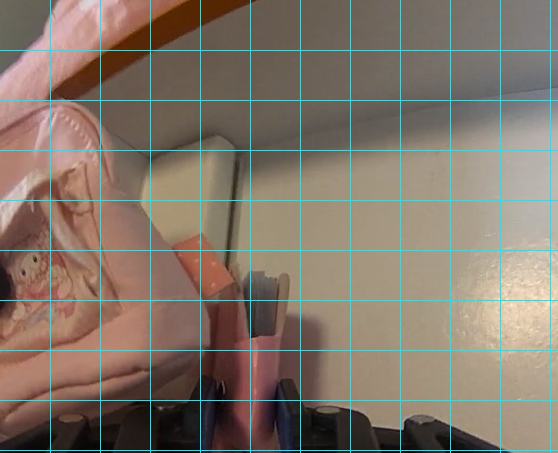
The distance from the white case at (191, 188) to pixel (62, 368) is 15 centimetres.
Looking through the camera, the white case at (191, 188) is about 25 centimetres away.
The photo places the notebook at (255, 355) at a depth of 13 centimetres.
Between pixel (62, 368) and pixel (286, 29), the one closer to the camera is pixel (62, 368).
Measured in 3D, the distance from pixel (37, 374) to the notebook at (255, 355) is 7 centimetres.
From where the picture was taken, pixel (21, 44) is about 128 centimetres away.
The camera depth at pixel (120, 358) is 10 centimetres.
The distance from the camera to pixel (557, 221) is 17 centimetres.
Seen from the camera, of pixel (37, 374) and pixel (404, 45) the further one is pixel (404, 45).
